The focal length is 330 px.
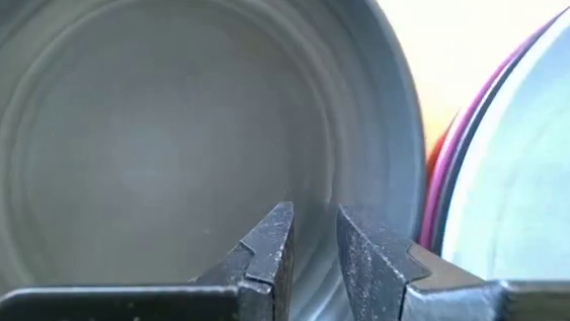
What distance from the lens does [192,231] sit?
134mm

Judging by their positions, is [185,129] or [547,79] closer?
[547,79]

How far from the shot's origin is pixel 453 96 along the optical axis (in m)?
0.14

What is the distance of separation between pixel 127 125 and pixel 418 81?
125 millimetres

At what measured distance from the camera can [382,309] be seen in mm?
74

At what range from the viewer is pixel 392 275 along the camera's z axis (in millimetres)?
67

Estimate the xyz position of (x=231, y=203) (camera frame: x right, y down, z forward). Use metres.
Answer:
(-0.022, 0.017, 0.134)

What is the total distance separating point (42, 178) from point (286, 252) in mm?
124

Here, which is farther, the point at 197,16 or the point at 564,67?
the point at 197,16

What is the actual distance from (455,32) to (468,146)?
75 millimetres

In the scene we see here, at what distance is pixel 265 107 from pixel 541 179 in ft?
0.33

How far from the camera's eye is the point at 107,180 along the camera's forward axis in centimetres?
13.8

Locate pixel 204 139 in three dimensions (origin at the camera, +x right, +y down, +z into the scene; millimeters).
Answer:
(-33, -9, 137)

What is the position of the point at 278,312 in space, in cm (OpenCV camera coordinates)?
(-0.1, 3.0, 6.5)

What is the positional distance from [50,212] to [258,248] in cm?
11.5

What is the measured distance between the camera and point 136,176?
13.7 cm

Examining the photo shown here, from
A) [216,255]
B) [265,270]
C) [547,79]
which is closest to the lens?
[265,270]

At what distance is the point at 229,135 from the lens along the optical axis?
0.14 m

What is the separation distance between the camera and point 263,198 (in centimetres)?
13.4

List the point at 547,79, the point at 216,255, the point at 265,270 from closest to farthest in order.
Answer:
the point at 265,270
the point at 547,79
the point at 216,255

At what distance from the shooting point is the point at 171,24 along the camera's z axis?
0.14 meters

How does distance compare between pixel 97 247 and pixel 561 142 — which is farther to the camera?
pixel 97 247

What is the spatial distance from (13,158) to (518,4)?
22.8 cm
